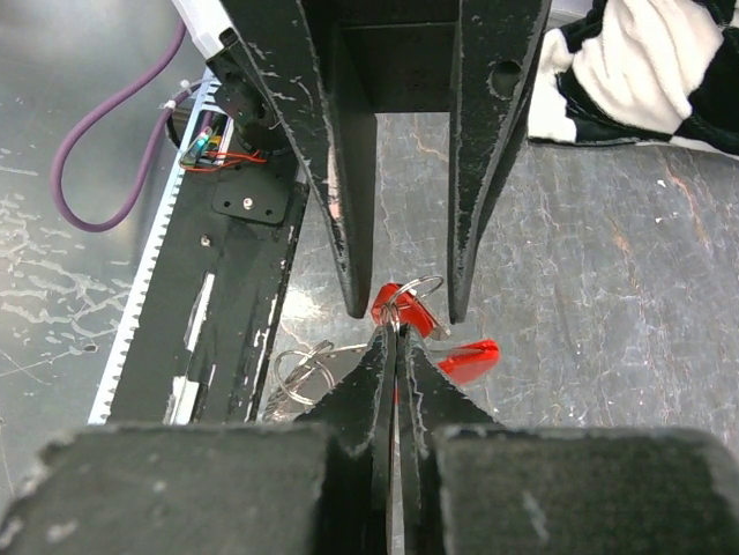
What's the spatial distance between point column 88, row 273 and point column 714, row 390 in inches? A rough figure will do. -> 24 in
i need the depth for point column 94, row 345
Report lengths in inches. A rough figure will do. -> 17 in
How far is point column 594, row 371 located from point column 15, row 489 in inches? A rough figure will do. -> 20 in
Distance, point column 94, row 345 to point column 432, row 109 in inches? A rough figure will do. -> 15 in
Camera-wise, point column 88, row 273 or point column 432, row 109, which is closer? -> point column 432, row 109
Camera-to-point column 714, row 390 range in inches? A rough figure will do. -> 19 in
Depth reading at point column 559, row 69 in inches? A rough figure will do. -> 22 in
